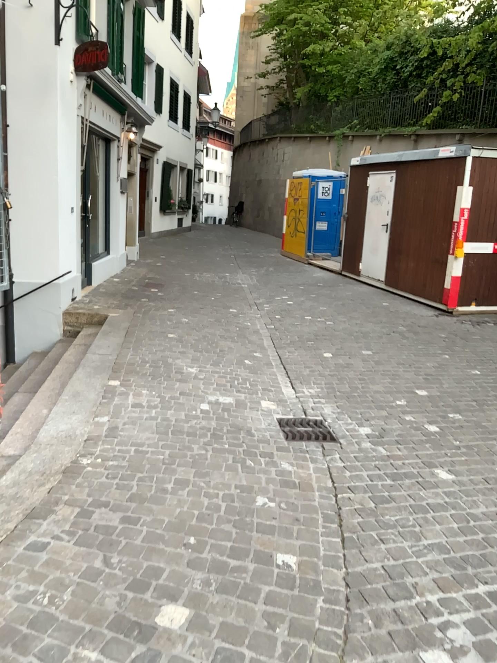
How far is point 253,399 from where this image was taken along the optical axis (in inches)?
179

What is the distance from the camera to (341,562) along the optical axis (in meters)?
2.51

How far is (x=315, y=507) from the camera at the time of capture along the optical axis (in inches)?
116

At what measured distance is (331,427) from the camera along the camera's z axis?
409 cm

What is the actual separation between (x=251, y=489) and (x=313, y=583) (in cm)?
78

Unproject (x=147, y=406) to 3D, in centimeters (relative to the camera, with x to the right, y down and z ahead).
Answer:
(-75, 57, 407)

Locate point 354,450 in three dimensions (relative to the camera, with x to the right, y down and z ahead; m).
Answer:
(0.70, 0.81, 3.70)

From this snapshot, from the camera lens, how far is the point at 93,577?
224 centimetres

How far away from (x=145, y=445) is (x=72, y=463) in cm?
47

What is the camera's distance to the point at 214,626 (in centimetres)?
205

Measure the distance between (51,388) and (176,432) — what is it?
133 cm

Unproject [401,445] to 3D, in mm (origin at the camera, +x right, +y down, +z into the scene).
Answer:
(1042, 796, 3811)

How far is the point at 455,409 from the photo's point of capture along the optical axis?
4.53 metres

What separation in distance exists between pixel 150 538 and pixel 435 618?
1.24 meters

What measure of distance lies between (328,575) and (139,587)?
2.65 ft

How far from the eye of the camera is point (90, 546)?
2.42 meters

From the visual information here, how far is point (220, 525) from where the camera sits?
267 cm
